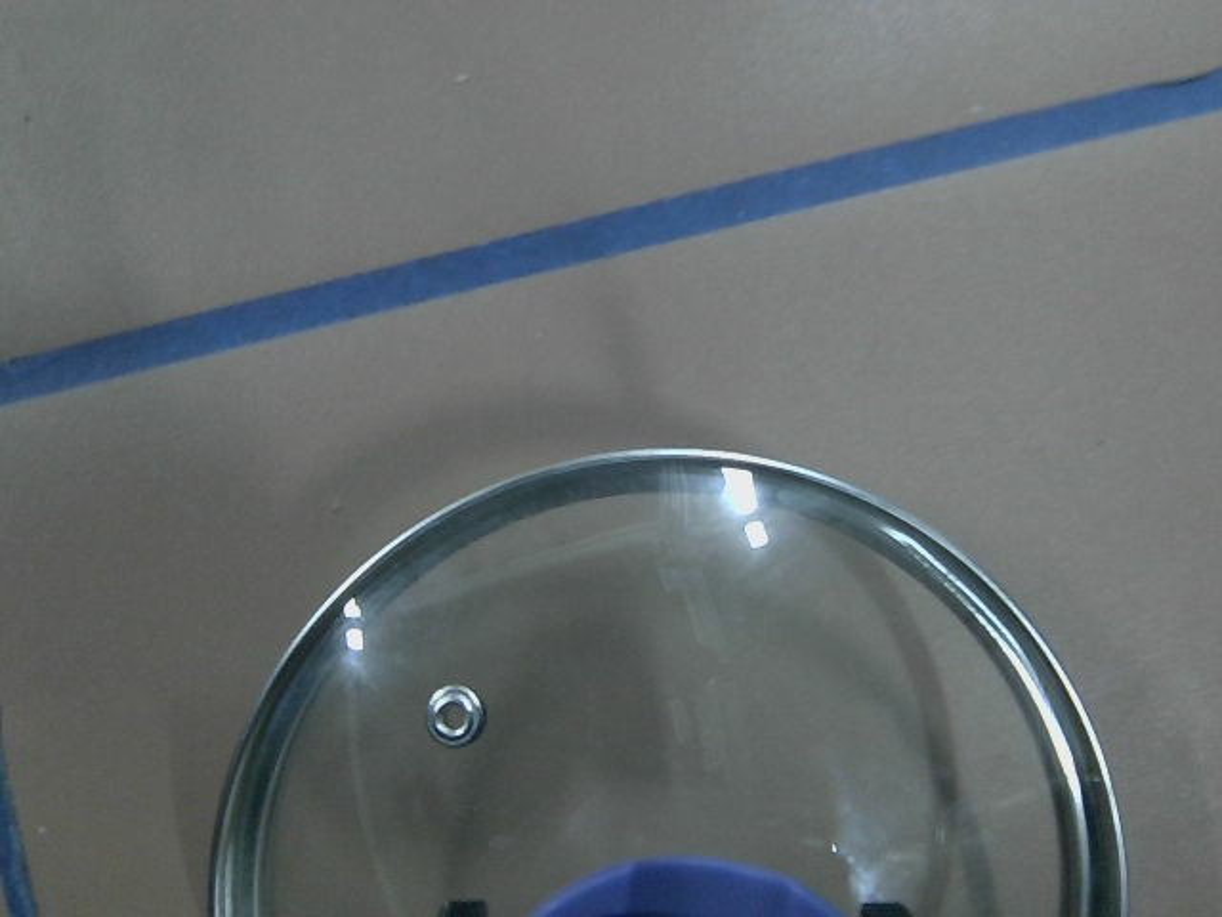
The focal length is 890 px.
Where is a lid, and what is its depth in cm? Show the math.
Position in the image: (673, 658)
Edge pixels: (270, 683), (1068, 683)
Apparent size = 1068 − 270 = 798 px
Actual size ≈ 17.0 cm
Depth = focal length × actual size ÷ apparent size = 890 × 17.0 ÷ 798 = 19.0 cm
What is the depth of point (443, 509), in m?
0.202
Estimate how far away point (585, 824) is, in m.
0.199
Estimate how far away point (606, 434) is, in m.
0.204
